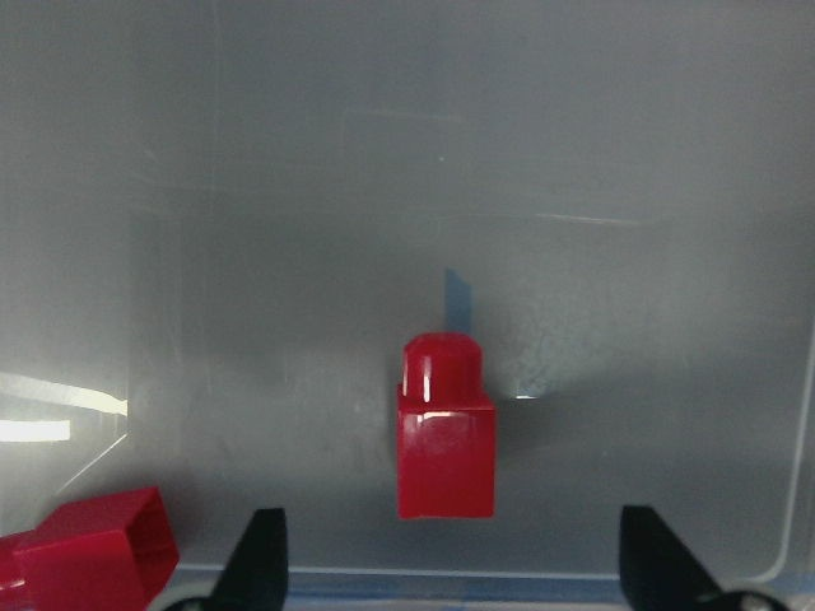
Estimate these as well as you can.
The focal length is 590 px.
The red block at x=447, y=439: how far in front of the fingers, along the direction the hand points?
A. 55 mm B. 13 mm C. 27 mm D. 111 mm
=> C
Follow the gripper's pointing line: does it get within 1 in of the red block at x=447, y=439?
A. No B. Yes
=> B
